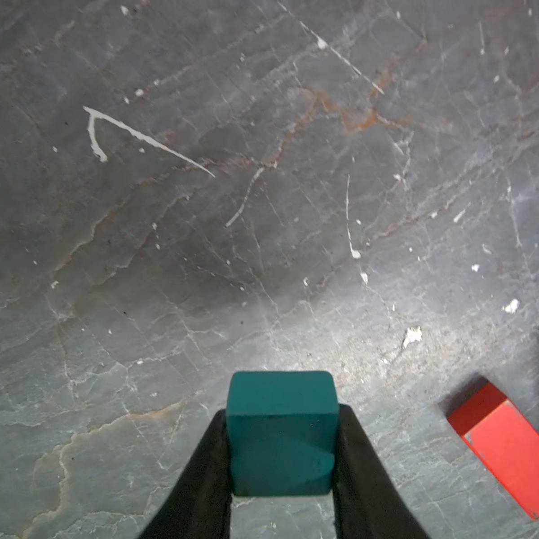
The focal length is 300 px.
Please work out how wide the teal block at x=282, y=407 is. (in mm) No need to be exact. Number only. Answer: 28
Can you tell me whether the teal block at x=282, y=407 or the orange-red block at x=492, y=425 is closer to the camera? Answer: teal block
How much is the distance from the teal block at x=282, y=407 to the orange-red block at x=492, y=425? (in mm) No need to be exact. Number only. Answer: 132
